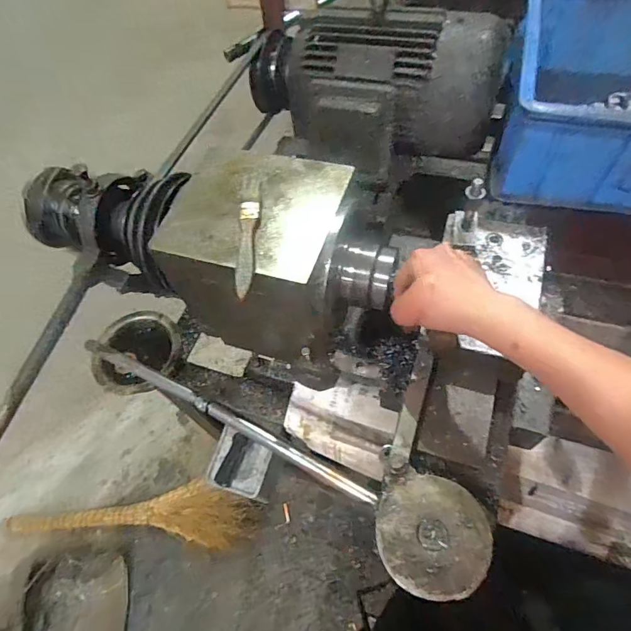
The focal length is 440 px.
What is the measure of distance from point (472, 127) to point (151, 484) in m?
1.243

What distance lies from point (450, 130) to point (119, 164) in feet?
5.196

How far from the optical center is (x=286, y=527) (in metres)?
1.245

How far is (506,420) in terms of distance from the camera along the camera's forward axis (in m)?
0.470

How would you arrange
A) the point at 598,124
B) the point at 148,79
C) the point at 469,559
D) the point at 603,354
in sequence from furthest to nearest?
the point at 148,79 → the point at 598,124 → the point at 469,559 → the point at 603,354

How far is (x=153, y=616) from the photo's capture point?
1188 millimetres

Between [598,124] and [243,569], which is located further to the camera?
[243,569]

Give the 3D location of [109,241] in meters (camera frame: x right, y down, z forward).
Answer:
(-0.264, -0.096, 0.565)

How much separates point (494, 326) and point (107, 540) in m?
1.365

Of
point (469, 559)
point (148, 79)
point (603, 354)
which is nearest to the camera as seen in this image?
point (603, 354)

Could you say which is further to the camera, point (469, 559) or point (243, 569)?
point (243, 569)

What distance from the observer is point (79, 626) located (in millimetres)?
1182

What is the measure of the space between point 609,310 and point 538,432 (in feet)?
1.103

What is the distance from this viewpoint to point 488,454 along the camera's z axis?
0.442 metres

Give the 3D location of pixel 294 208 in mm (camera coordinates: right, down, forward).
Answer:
(-21, -108, 447)

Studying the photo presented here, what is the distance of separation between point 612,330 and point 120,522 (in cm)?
133.9

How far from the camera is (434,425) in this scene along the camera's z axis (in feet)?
1.499

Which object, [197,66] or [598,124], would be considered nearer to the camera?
[598,124]

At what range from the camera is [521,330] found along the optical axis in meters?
0.338

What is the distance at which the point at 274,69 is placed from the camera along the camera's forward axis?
0.713m

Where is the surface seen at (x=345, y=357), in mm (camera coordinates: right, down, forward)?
(37, 53, 548)

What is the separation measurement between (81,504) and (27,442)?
29.2 centimetres

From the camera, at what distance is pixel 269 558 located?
3.986ft
